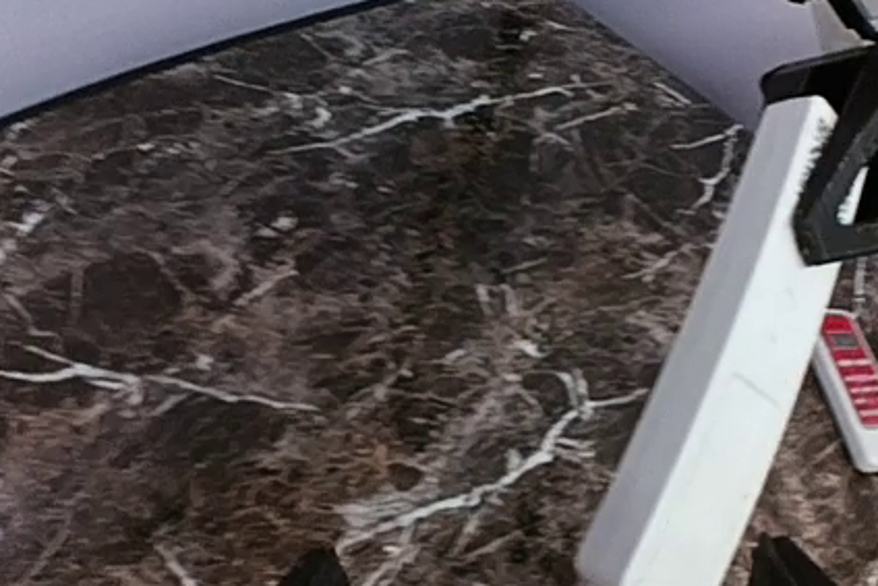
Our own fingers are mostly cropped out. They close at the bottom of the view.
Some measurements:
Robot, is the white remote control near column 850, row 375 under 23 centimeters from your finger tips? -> No.
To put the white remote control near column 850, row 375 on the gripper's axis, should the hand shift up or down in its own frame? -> Down.
